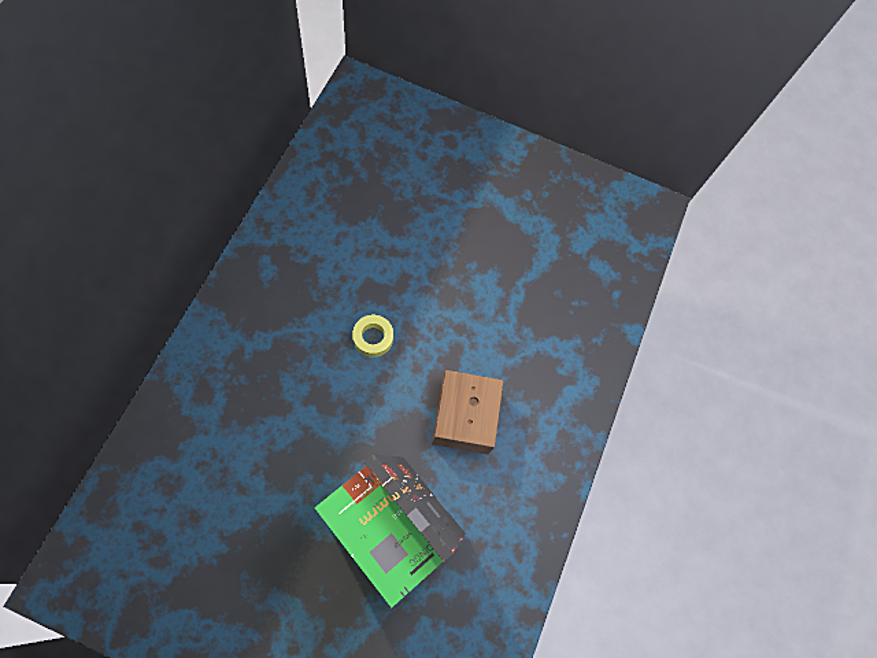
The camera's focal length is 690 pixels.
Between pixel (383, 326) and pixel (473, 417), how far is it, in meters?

0.186

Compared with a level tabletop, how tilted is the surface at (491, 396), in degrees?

0

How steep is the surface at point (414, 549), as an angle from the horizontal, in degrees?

0

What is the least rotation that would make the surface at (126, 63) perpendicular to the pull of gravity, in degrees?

90

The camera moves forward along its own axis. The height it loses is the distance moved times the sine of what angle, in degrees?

69

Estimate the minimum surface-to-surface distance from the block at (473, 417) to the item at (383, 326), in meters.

0.088

